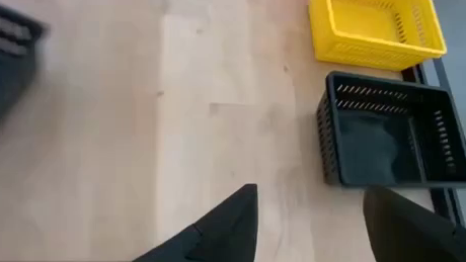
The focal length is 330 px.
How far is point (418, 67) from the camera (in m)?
0.413
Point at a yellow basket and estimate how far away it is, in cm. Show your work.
Location: (375, 25)
Endpoints: (309, 5), (438, 23)
Size in pixels = √((438 − 309)² + (23 − 5)²) = 130 px
Real size ≈ 15.4 cm
Depth = focal length × real size ÷ size in pixels = 330 × 15.4 ÷ 130 = 39.1 cm
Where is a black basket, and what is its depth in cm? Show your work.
Location: (389, 126)
Endpoints: (395, 81), (395, 185)
Size in pixels = 185 − 81 = 104 px
Real size ≈ 11.3 cm
Depth = focal length × real size ÷ size in pixels = 330 × 11.3 ÷ 104 = 35.9 cm
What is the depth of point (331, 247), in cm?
31.1
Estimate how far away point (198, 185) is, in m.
0.286
